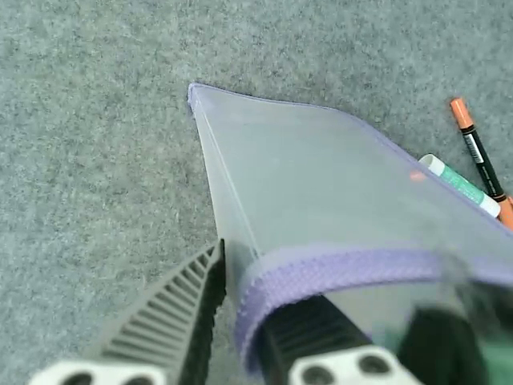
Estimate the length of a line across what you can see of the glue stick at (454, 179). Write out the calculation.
Real size ≈ 8.3 cm
Opposite edges: (423, 156), (498, 211)
Apparent size = √((498 - 423)² + (211 - 156)²) = 93 px
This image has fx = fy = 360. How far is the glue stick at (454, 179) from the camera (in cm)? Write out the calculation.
Distance from the camera = focal length × real size / apparent size = 360 × 8.3 / 93 = 32.1 cm
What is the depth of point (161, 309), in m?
0.096
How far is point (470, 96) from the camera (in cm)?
32.3
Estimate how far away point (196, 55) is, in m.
0.270
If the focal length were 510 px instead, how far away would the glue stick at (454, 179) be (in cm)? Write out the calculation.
Distance from the camera = focal length × real size / apparent size = 510 × 8.3 / 93 = 45.5 cm
